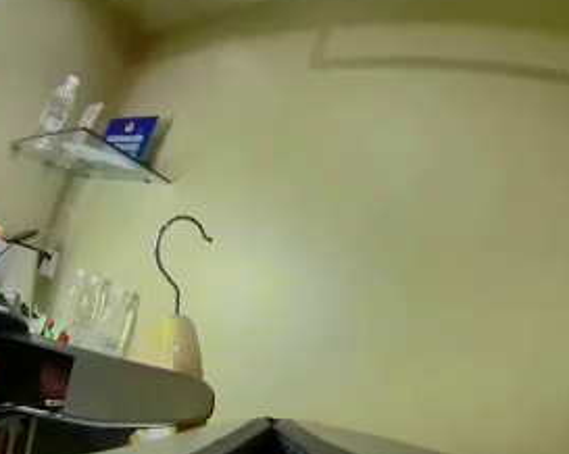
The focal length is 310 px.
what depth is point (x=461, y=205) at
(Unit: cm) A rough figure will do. Maybe 47 centimeters.
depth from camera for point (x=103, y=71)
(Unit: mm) The camera is 1051 millimeters from point (x=103, y=71).
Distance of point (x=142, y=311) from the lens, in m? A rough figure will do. Point (x=142, y=311) sits about 0.66 meters away.
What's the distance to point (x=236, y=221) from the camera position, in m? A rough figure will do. Maybe 0.63 meters.
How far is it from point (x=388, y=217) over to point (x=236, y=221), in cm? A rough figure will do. Roughly 29 centimeters.
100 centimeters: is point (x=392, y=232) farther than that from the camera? No.
